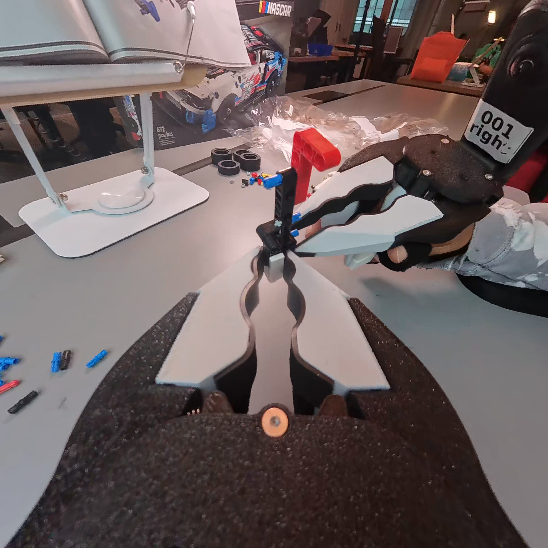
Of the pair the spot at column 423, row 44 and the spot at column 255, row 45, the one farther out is the spot at column 423, row 44.
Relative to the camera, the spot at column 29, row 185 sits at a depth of 14.8in.
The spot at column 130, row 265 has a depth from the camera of 10.7in.
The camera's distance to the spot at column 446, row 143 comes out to 7.1in.
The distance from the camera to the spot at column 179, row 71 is 11.0in.
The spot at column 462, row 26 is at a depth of 135.6in.
